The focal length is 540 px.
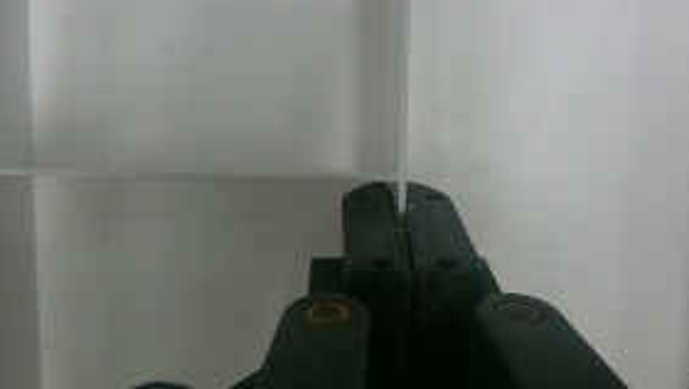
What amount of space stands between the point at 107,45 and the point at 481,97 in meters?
0.115

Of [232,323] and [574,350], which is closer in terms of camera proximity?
[574,350]

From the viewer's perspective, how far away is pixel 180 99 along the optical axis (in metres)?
0.163

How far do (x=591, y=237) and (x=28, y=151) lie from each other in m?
0.175

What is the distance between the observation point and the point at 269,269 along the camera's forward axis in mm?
165

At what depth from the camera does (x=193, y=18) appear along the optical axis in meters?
0.162

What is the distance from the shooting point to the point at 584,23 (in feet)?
0.529

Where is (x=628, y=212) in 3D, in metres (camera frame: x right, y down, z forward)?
(0.088, 0.006, 0.165)

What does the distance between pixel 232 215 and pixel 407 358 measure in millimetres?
94

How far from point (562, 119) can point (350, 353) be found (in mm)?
125

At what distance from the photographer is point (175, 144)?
0.164 meters

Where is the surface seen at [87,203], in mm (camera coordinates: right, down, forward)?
(-80, 3, 164)

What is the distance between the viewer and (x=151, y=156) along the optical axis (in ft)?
0.539

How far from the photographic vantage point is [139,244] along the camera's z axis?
165 mm

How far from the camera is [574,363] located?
64 millimetres

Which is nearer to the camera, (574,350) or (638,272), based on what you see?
(574,350)

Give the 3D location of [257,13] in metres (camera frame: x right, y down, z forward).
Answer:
(-0.026, -0.054, 0.162)

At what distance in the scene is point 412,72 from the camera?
0.535 feet

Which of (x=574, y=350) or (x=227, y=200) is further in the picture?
(x=227, y=200)

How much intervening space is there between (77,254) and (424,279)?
12.6 cm

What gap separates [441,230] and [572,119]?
0.089 m
